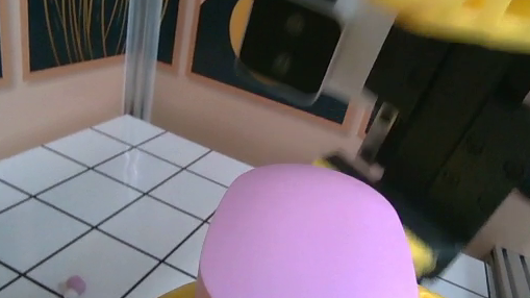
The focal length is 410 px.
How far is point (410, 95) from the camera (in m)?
0.16
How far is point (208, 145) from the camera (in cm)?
83.2
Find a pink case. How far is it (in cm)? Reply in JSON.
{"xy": [308, 290], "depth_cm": 6.3}
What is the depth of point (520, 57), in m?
0.14
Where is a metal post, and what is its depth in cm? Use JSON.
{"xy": [136, 92], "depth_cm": 81.9}
